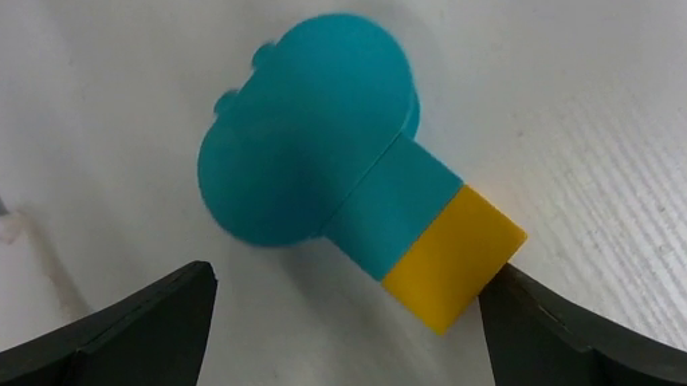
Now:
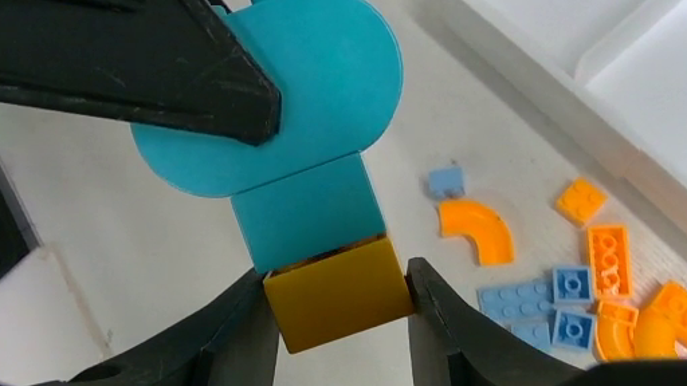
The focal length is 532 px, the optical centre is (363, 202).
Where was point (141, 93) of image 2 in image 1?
moved
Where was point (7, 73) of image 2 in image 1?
moved
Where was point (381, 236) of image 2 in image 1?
moved
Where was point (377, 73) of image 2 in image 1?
moved
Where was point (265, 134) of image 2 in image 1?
moved
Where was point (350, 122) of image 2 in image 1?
moved
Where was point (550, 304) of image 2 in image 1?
out of view
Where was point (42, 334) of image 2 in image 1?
hidden
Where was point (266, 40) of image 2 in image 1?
moved
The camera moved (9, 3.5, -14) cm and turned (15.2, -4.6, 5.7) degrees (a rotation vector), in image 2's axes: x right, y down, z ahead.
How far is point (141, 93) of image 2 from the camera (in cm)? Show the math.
Same point in image 1: it moved, so can't triangulate
Depth by eye ≈ 10.7 cm
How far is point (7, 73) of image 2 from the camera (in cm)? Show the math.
Same point in image 1: it moved, so can't triangulate
Depth by eye ≈ 10.1 cm
